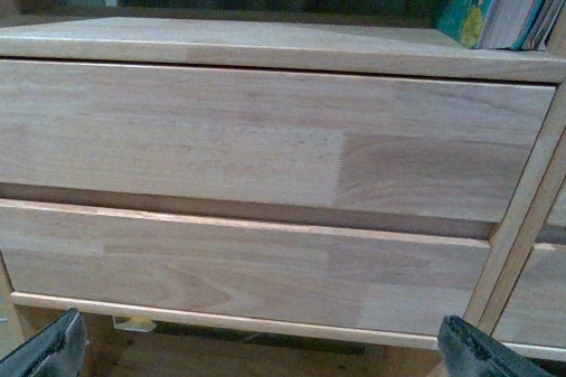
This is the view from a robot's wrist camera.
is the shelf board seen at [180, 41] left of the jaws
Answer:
yep
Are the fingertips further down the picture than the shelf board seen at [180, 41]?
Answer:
Yep.
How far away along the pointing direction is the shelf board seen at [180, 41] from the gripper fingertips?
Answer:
35 centimeters along the approach axis.
